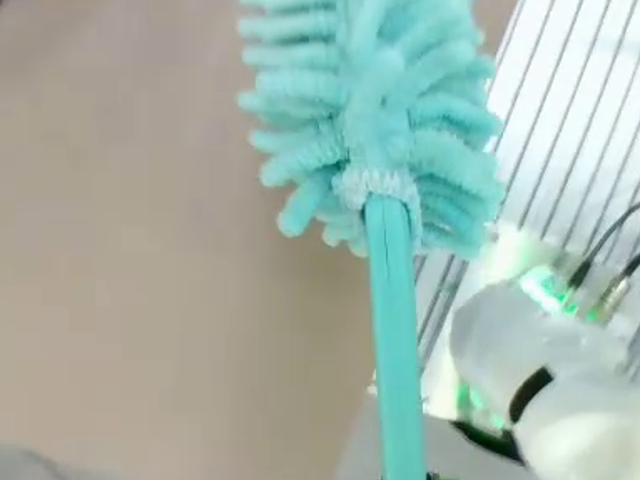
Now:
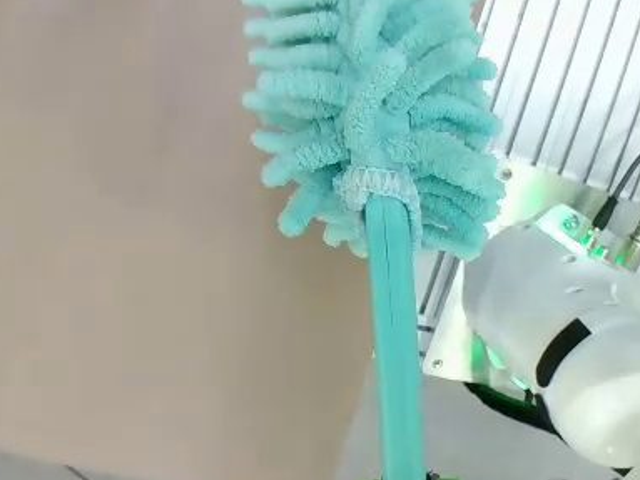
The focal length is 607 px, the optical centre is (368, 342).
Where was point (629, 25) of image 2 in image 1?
[612, 107]
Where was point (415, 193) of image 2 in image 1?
moved
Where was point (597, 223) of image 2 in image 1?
[572, 283]
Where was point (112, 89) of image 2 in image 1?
[164, 147]
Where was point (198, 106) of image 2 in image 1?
[236, 168]
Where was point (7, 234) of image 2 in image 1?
[60, 262]
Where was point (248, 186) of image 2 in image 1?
[273, 239]
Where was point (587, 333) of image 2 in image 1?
[552, 378]
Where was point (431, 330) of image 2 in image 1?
[421, 371]
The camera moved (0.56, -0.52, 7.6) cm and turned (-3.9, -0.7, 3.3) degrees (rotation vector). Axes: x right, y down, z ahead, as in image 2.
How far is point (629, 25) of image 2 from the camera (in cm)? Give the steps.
Same point in image 1: (612, 107)
Lens distortion: too large to triangulate
Depth by eye ≈ 49.7 cm
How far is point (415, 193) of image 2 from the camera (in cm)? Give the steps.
Same point in image 1: it moved, so can't triangulate
Depth by eye ≈ 13.0 cm
